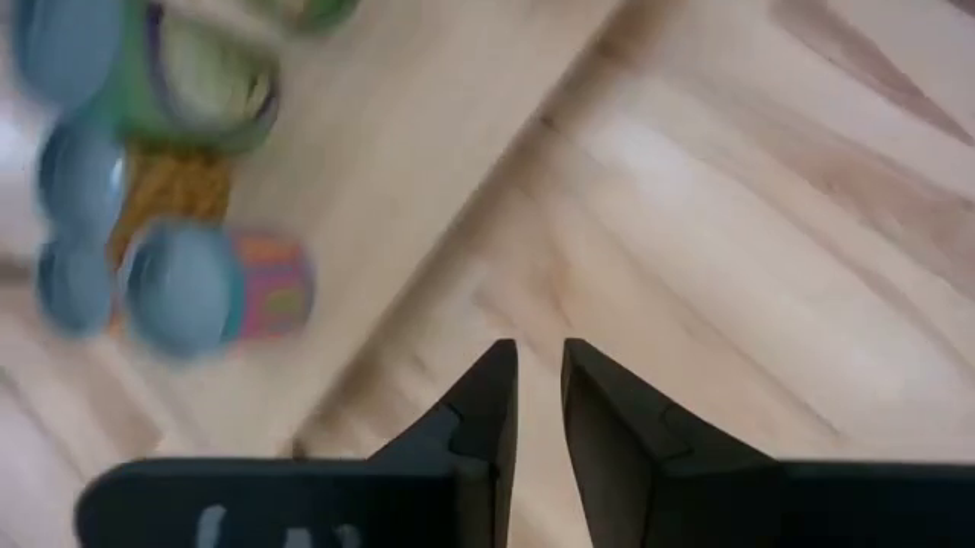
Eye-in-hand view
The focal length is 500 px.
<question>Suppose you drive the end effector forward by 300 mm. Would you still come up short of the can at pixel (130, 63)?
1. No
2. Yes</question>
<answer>1. No</answer>
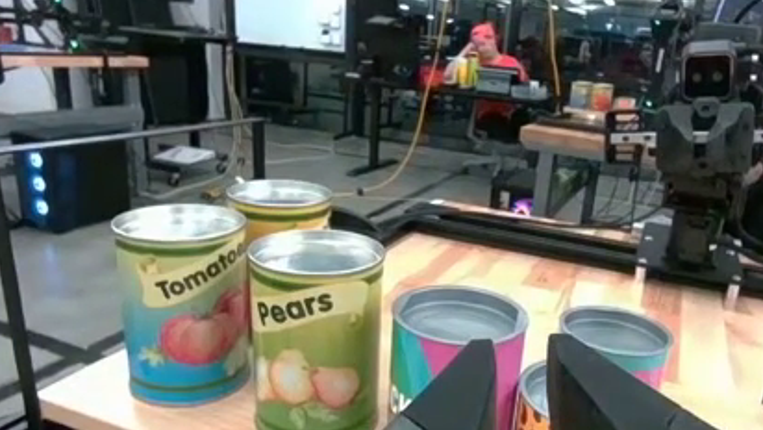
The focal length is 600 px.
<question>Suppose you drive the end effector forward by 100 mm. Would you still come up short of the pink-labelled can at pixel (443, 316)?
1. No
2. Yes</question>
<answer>2. Yes</answer>
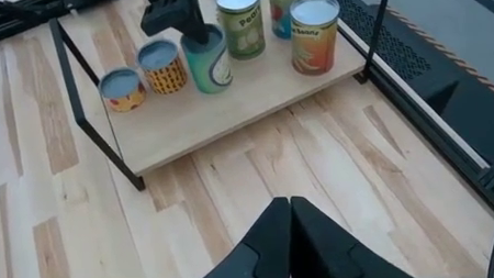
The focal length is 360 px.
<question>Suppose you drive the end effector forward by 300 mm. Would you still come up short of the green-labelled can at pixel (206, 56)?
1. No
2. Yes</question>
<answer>2. Yes</answer>
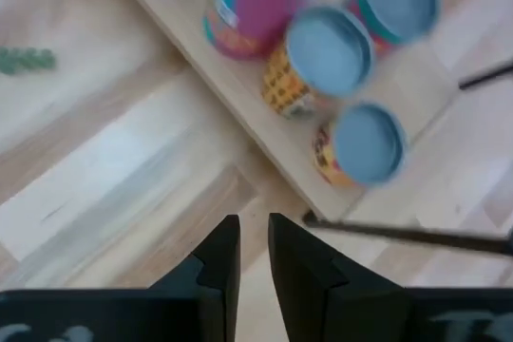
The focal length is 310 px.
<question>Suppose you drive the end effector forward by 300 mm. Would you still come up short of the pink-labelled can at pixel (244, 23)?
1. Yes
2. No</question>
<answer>2. No</answer>
